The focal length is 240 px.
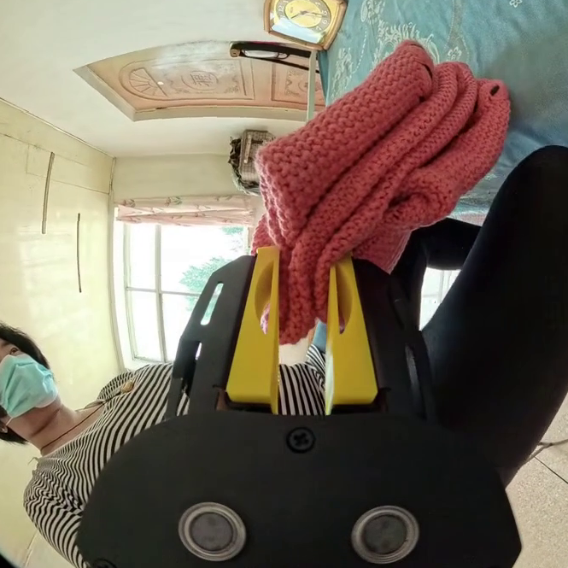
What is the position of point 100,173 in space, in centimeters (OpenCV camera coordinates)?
(-232.5, -127.3, 226.7)

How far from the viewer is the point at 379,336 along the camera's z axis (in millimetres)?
75

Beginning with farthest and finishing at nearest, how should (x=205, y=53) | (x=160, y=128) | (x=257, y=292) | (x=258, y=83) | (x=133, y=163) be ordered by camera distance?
(x=133, y=163)
(x=160, y=128)
(x=258, y=83)
(x=205, y=53)
(x=257, y=292)

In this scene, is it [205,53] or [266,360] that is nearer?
[266,360]

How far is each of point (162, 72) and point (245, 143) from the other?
98.3 cm

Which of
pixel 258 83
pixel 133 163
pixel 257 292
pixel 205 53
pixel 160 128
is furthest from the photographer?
pixel 133 163

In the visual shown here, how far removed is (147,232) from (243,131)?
1940 millimetres

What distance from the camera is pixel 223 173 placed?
2.629 meters

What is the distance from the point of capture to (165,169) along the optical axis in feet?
8.450

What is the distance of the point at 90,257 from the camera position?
243.4 centimetres

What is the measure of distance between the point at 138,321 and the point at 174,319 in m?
0.625

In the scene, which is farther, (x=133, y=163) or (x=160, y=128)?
(x=133, y=163)

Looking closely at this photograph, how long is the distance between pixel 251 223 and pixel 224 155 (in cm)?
92.3

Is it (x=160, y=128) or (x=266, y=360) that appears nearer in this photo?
(x=266, y=360)

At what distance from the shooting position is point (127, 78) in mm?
1037

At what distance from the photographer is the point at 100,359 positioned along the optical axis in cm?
276.5

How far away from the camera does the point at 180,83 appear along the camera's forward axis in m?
1.216

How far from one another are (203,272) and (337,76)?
279.6cm

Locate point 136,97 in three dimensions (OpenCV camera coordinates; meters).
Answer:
(-1.226, -1.420, 1.322)

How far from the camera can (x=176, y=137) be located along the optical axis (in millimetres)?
2061

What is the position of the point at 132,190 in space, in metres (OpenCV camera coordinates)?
(-1.988, -1.148, 2.599)

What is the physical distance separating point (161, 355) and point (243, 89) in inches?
141.39

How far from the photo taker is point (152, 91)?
127.3cm
